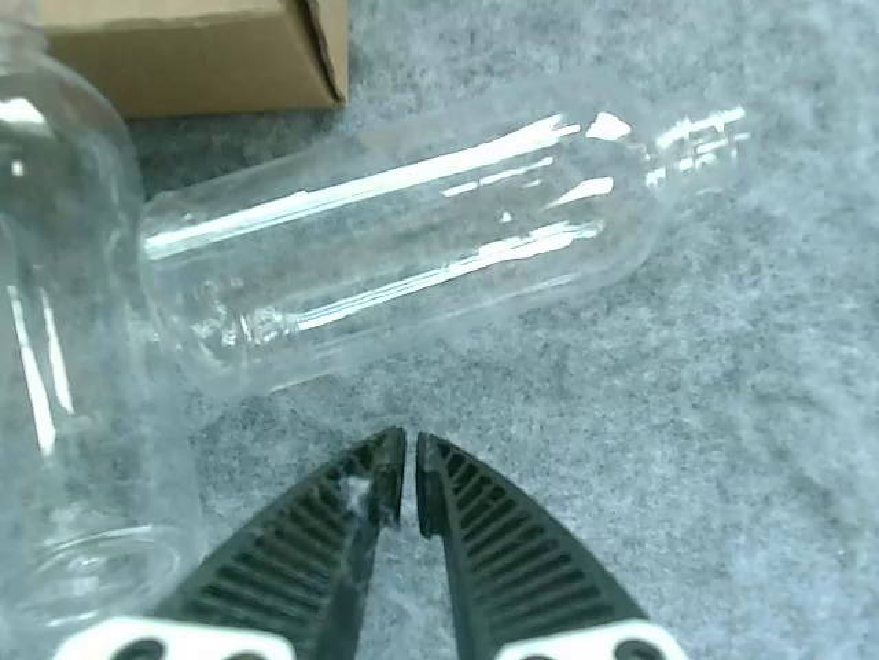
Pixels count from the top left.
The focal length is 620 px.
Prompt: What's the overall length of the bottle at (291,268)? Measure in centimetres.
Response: 14 cm

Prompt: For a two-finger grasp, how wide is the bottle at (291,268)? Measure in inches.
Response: 2 in

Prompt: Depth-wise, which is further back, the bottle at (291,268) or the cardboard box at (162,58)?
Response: the bottle

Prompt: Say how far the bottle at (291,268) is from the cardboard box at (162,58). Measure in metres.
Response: 0.05 m

